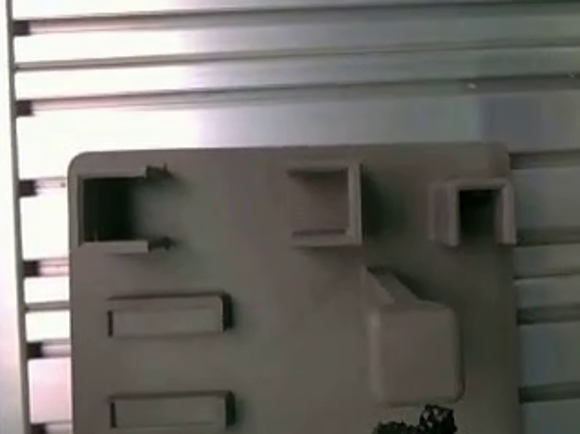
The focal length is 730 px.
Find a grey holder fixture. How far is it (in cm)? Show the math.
Position in the image: (278, 292)
Edges: (72, 359), (518, 345)
Span in pixels = sqrt((518 - 72)^2 + (359 - 345)^2) = 446 px
True span: about 21.8 cm
Depth = focal length * true span / span in pixels = 730 * 21.8 / 446 = 35.7 cm
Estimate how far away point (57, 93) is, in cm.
35.5
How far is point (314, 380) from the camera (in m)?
0.35
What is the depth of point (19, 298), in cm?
35.1
